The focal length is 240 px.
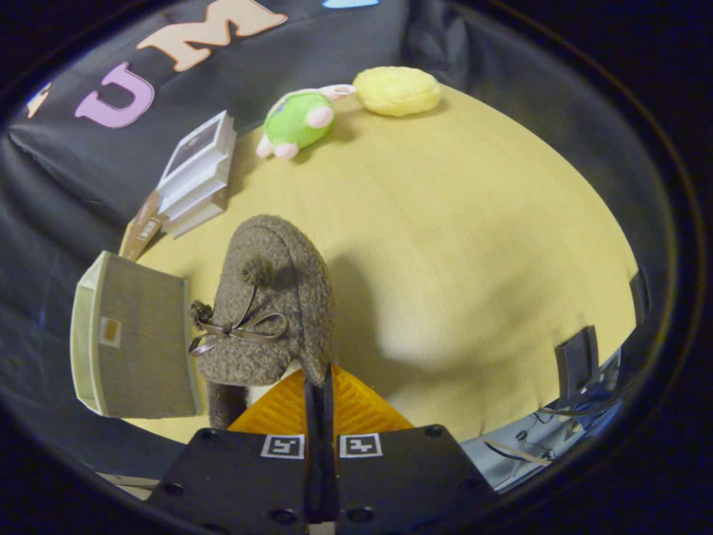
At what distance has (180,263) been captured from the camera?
0.393 metres

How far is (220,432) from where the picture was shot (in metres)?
0.058

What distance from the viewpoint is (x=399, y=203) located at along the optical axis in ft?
0.992

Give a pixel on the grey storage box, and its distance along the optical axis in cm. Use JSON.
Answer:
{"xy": [134, 345], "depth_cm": 20.1}

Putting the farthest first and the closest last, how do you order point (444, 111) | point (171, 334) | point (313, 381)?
point (444, 111)
point (171, 334)
point (313, 381)

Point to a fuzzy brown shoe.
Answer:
(271, 304)

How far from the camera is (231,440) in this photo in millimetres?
56

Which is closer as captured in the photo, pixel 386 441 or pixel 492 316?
pixel 386 441

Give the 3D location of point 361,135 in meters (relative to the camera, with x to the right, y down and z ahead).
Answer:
(0.017, -0.267, 0.373)

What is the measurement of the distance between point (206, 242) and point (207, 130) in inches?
12.84

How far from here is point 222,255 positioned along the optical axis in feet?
1.186

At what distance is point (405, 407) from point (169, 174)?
1.942 feet

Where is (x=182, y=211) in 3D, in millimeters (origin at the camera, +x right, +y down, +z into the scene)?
(-337, -134, 380)

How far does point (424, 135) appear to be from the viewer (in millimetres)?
335

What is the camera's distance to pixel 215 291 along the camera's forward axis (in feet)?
1.107

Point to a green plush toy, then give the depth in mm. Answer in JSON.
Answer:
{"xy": [295, 120], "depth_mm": 314}

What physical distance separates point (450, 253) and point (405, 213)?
8.0 cm

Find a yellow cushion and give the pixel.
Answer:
(396, 91)

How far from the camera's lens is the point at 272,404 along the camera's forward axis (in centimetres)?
9.3

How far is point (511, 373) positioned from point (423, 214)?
23.2 centimetres

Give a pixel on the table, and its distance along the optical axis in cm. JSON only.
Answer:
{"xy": [471, 222], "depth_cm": 26.8}

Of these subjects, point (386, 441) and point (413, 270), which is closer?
point (386, 441)
